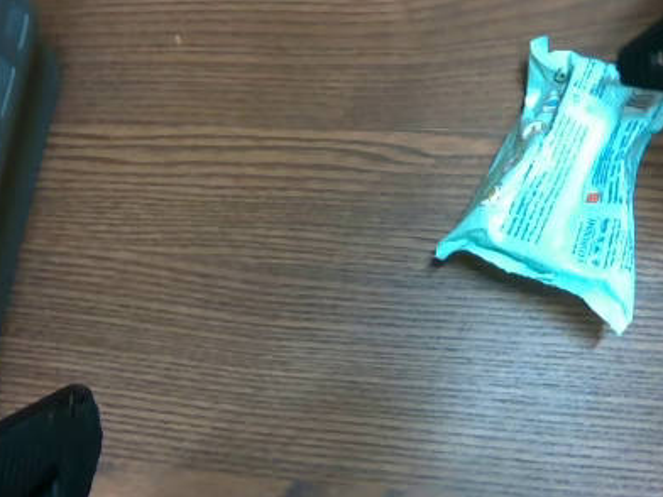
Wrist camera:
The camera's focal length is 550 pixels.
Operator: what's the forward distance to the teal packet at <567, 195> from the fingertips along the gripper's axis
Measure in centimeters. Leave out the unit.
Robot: 13.6
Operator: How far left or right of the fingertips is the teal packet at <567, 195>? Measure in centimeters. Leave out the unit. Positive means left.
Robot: -7.5
